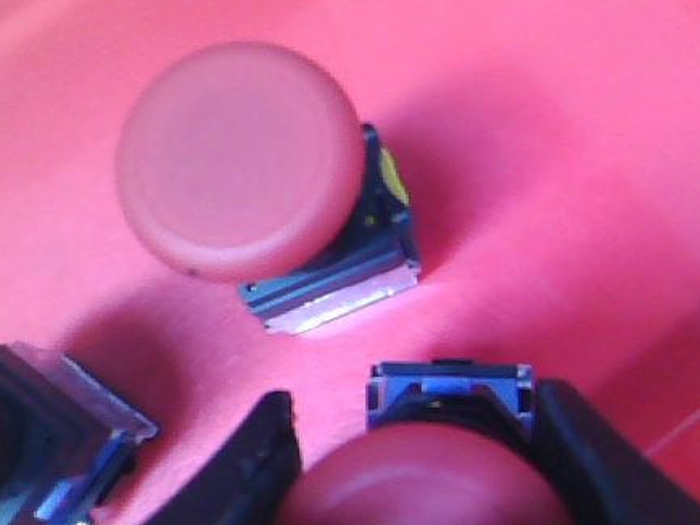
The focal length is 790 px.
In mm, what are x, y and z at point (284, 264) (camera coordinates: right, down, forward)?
(-10, 0, 120)

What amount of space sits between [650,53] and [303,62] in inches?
4.08

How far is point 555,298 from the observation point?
179 mm

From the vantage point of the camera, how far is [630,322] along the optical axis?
0.573 feet

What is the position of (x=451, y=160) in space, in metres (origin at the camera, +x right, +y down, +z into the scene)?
(0.025, -0.025, 0.191)

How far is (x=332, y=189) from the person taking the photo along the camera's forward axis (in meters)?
0.118

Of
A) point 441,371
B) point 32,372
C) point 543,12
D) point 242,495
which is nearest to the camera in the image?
point 242,495

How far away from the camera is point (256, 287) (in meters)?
0.157

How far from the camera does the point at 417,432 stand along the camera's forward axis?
8.8 cm

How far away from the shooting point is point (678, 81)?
0.604 ft

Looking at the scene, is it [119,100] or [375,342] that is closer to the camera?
[375,342]

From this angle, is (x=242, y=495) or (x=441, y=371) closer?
(x=242, y=495)

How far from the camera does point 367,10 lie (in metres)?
0.203

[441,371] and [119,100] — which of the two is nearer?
[441,371]

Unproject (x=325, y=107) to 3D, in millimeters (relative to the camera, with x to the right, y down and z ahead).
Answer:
(-4, -24, 120)

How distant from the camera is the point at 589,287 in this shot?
178 millimetres

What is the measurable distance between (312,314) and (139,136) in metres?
0.065

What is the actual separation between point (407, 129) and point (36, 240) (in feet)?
0.320

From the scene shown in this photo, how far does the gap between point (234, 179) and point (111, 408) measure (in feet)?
0.286

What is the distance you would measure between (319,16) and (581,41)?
0.067 metres

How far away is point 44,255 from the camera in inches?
8.10

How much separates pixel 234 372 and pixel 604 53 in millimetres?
118

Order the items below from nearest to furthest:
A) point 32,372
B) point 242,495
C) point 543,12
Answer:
1. point 242,495
2. point 32,372
3. point 543,12
